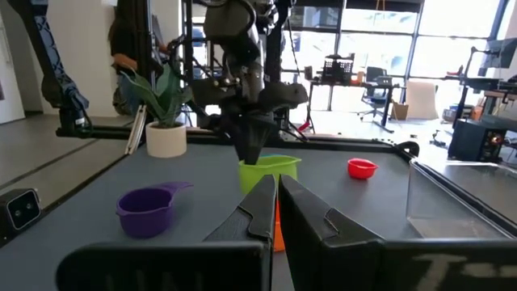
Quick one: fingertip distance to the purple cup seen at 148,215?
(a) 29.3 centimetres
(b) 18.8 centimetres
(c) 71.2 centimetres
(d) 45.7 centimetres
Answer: (a)
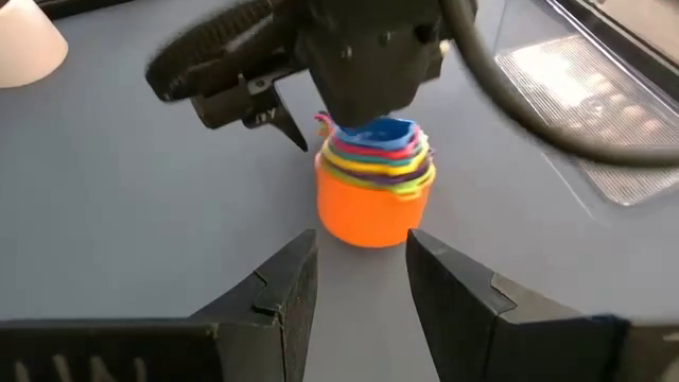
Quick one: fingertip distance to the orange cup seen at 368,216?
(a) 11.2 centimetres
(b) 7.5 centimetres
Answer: (a)
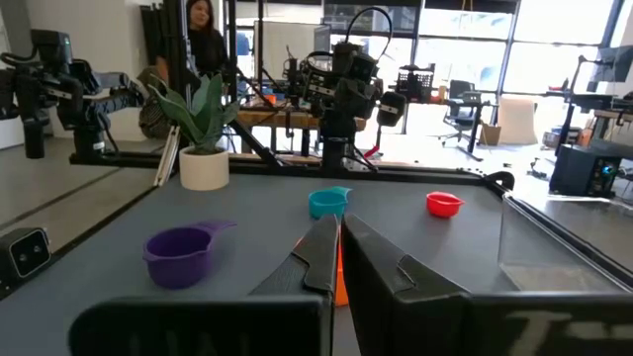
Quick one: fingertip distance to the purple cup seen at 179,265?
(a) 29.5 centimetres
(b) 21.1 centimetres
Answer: (a)
